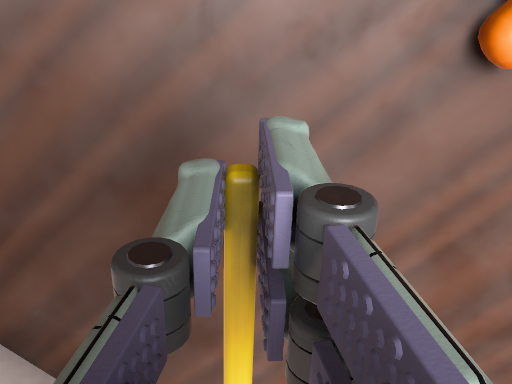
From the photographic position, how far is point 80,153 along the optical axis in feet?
0.898

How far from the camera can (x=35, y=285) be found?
31.3 cm

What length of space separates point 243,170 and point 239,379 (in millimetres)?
77

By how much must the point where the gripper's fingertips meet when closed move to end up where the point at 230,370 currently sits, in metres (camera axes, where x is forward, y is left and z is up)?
(0.035, 0.005, -0.055)

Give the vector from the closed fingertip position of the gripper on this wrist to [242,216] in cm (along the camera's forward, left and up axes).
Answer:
(0.9, 0.0, -0.1)

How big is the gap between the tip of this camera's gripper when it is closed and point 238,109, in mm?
144

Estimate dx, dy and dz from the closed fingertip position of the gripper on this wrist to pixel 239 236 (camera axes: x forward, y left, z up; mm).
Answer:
(11, 1, -7)

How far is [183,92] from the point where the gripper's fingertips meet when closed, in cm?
14.7

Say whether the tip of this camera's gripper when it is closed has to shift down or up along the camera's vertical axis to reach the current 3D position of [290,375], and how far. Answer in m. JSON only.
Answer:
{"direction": "down", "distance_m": 0.033}

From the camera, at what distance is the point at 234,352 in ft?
0.530

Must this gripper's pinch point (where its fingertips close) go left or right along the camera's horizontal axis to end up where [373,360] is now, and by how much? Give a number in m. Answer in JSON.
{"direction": "right", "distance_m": 0.020}

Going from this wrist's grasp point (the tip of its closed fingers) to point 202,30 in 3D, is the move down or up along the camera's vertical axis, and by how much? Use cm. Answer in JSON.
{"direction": "up", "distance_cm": 8.8}

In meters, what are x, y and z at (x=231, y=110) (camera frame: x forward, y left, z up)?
(0.265, 0.013, 0.044)

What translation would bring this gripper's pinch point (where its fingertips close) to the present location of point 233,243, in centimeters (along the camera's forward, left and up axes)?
(1.2, 0.3, -0.9)

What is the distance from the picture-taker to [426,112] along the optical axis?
0.268 m

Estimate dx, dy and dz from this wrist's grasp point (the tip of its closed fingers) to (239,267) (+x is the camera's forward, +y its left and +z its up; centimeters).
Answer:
(1.6, 0.1, -1.7)

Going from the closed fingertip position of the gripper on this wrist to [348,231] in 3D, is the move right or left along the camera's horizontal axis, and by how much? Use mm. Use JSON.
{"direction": "right", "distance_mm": 19}

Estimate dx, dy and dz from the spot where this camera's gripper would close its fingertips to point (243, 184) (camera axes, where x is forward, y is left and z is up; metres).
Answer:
(0.004, 0.000, 0.008)
